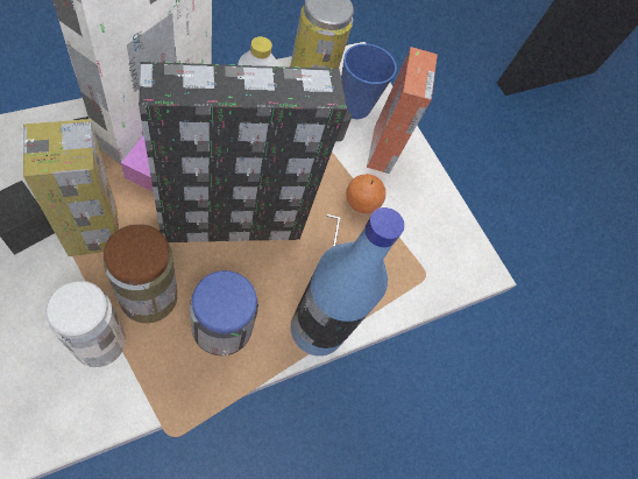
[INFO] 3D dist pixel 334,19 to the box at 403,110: 19 centimeters
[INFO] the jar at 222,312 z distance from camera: 57 centimeters
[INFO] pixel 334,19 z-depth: 77 centimeters
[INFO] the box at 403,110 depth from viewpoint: 72 centimeters
